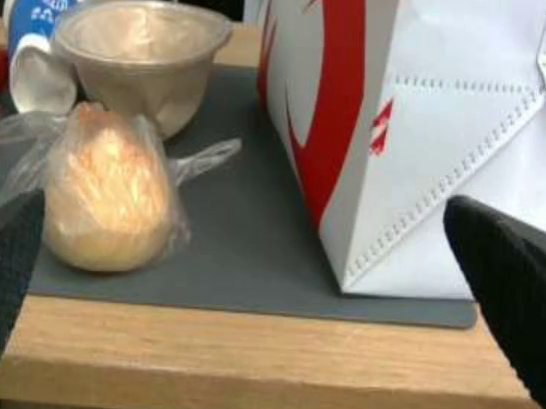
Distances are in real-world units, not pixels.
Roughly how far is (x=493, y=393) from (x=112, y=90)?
0.290 metres

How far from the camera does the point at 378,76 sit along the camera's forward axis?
0.828 ft

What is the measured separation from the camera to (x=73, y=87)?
42.2 cm

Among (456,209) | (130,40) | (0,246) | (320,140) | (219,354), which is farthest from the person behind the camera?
(130,40)

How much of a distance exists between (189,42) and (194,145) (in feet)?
0.337

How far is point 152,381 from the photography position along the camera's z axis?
229 mm

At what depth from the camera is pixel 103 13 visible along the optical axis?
46.4 centimetres

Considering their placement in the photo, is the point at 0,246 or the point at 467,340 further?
the point at 467,340

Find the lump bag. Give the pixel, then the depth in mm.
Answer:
(105, 187), 259 mm

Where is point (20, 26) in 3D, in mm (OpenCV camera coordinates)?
(-233, -124, 416)

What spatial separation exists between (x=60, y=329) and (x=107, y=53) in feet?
0.901

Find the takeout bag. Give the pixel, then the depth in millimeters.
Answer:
(481, 44), 253 millimeters

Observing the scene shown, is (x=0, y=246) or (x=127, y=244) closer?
(x=0, y=246)

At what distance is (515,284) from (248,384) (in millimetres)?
151

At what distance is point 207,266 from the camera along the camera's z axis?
0.964 ft

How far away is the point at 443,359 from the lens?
0.859ft

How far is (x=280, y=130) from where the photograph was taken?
42.3 cm

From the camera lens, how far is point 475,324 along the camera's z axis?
0.291m

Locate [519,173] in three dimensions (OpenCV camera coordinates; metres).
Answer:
(0.131, -0.013, 0.283)
